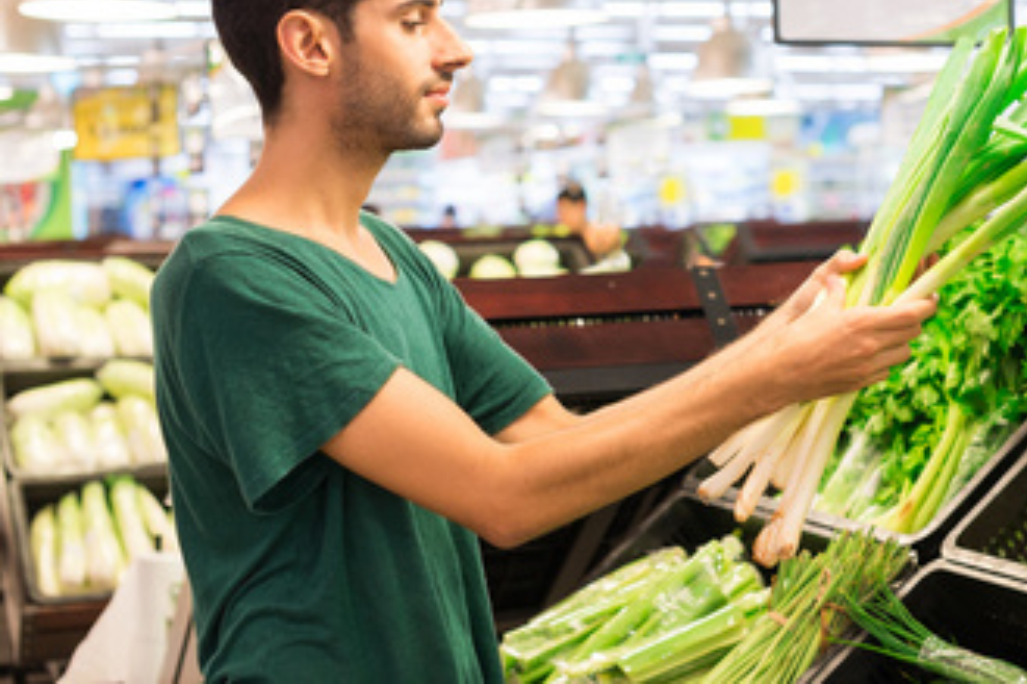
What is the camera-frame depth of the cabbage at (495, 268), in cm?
605.1
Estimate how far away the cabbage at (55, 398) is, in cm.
513.3
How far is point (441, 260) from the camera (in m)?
5.887
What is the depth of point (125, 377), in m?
5.301
